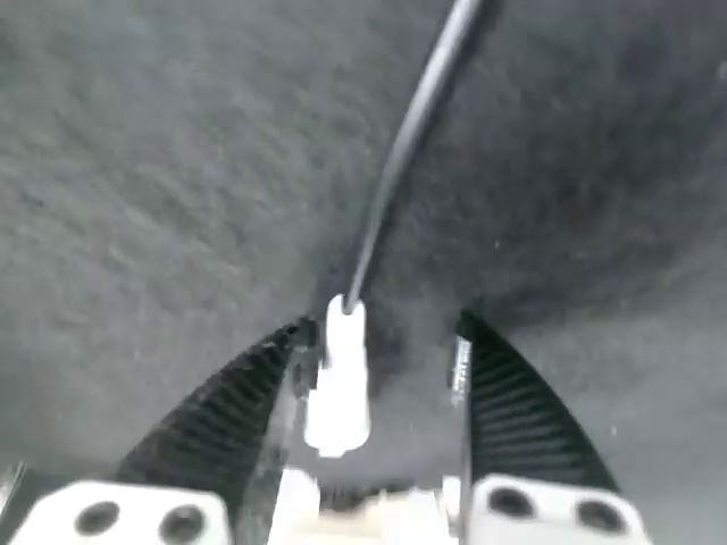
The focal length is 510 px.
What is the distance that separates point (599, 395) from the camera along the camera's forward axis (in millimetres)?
144

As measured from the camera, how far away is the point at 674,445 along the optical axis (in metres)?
0.166

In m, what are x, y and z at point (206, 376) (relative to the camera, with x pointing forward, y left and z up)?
(0.149, 0.044, -0.032)

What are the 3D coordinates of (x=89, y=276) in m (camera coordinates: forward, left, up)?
(0.117, 0.061, -0.003)

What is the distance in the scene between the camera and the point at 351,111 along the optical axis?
0.266 ft

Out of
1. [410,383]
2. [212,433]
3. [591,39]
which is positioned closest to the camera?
[591,39]

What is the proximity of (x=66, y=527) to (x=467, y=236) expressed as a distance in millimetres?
80

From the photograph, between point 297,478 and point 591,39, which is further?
point 297,478

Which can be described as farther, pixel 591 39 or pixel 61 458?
pixel 61 458

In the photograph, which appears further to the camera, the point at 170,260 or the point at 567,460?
the point at 170,260

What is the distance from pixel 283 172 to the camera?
91mm

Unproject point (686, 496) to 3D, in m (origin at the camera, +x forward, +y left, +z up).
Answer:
(0.200, -0.128, -0.090)

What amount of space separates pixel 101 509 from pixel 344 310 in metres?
0.058

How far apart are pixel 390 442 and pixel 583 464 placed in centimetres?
10.1

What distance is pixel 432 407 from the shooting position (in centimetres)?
15.5

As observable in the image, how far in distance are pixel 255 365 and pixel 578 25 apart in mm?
83

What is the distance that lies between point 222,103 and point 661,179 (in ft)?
0.242

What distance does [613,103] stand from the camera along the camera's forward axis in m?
0.077

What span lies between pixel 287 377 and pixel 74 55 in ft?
0.226

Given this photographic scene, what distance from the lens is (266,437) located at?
0.093m

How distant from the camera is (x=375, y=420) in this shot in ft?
0.542

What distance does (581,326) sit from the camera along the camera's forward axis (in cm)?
12.0

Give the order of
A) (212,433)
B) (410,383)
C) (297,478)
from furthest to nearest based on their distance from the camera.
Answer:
(297,478), (410,383), (212,433)
